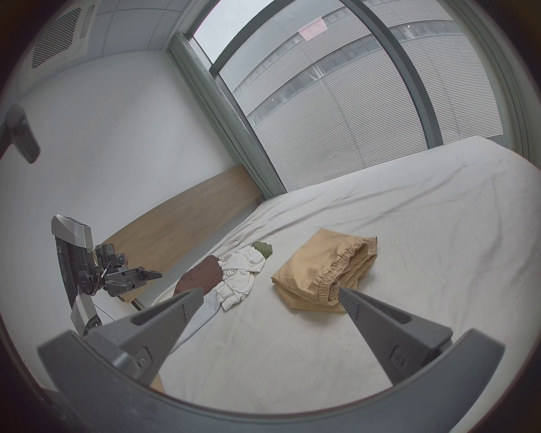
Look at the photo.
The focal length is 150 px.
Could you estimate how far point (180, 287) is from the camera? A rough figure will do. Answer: Approx. 57 cm.
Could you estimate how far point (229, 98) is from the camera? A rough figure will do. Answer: Approx. 117 cm.
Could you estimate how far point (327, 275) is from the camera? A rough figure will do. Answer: Approx. 26 cm.
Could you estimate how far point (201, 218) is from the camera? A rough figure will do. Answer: Approx. 107 cm.
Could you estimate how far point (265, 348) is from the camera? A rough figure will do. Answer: Approx. 25 cm.
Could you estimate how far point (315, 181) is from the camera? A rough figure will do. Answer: Approx. 129 cm.
